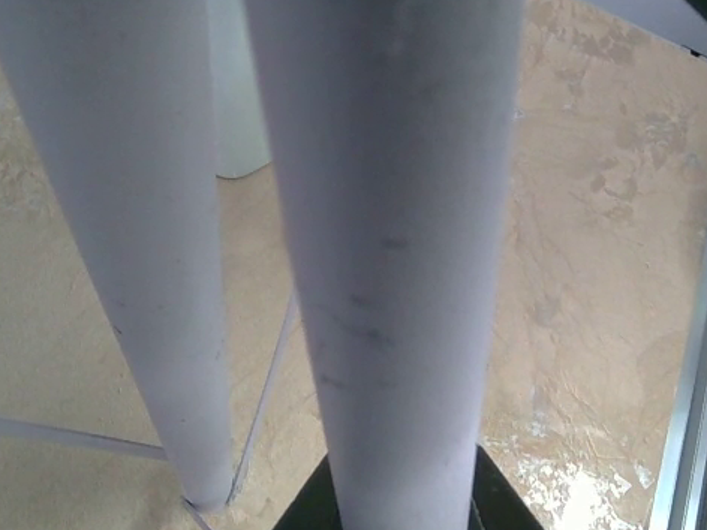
(1) depth of pixel (x=545, y=485)
Use cm. Round it. Return JSON.
Solution: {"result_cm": 28}
(2) Relative to pixel (x=38, y=355), how far back does pixel (x=680, y=59) sit in cm? Round it. Return JSON.
Solution: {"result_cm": 20}
(3) Checking: how far is pixel (x=498, y=410) from my camera right now in cm? Round it. Return JSON.
Solution: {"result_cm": 30}
(4) How far is pixel (x=620, y=237) from me, looking through this camera in cm? Round it. Return JSON.
Solution: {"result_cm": 37}
(5) how far away is pixel (x=289, y=309) from the camera in this shot
Use cm. Round it. Return JSON.
Solution: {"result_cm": 32}
(6) does the camera sit more than 30 cm from pixel (x=541, y=42)
Return JSON.
Solution: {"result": true}
